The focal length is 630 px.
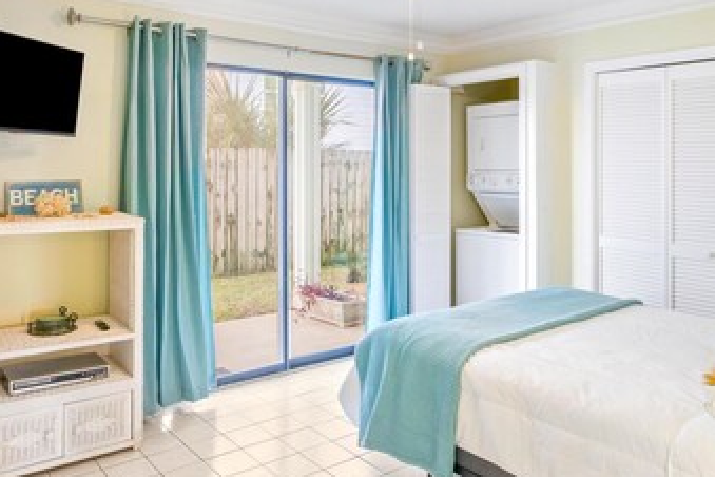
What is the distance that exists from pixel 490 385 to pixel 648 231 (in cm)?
215

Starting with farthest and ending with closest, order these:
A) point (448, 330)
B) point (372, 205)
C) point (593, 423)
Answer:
1. point (372, 205)
2. point (448, 330)
3. point (593, 423)

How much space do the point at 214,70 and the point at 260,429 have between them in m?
2.25

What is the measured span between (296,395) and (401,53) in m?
2.72

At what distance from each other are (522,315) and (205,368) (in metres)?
1.97

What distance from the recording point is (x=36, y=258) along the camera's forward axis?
11.4 ft

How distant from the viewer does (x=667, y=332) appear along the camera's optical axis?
118 inches

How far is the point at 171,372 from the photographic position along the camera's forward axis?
3.84 metres

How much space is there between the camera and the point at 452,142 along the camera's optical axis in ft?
17.0

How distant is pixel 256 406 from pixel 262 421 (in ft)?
0.78

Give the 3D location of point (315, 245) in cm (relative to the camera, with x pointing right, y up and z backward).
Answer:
(-32, -3, -485)

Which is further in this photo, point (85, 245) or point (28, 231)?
point (85, 245)

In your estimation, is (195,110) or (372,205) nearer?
(195,110)

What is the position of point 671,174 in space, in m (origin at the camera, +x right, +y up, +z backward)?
(1.99, 0.42, -3.92)

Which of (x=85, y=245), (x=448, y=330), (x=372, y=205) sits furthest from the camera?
(x=372, y=205)

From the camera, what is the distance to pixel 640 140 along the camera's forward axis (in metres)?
4.06

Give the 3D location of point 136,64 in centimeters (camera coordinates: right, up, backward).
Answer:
(-129, 102, -354)

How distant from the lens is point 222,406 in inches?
159

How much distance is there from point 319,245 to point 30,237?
6.80 feet

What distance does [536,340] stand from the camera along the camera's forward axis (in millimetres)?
2858

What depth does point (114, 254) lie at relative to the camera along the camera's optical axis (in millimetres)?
3636

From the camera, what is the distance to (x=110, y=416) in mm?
3348

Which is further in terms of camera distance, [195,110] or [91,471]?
[195,110]
